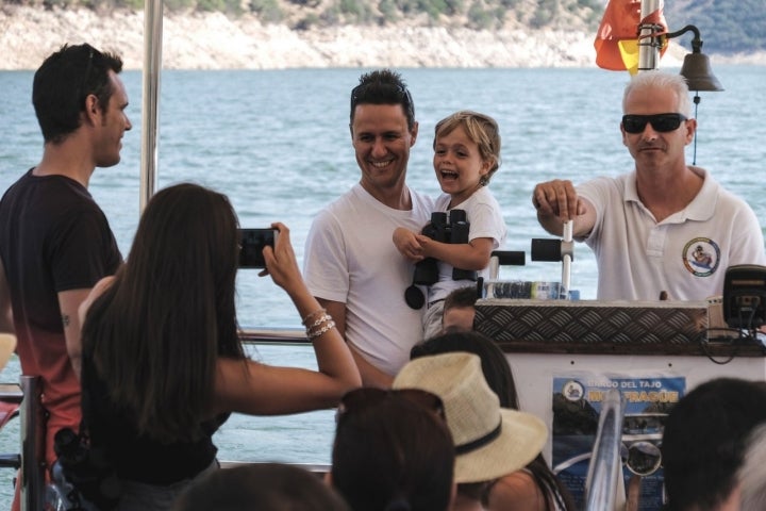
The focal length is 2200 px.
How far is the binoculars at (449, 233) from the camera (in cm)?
538.6
